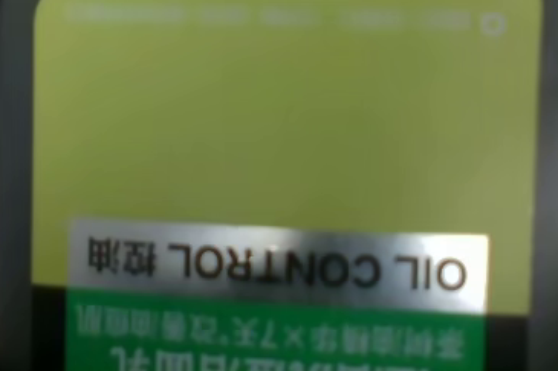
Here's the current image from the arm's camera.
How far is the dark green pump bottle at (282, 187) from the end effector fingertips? Roughly 0.039 metres.
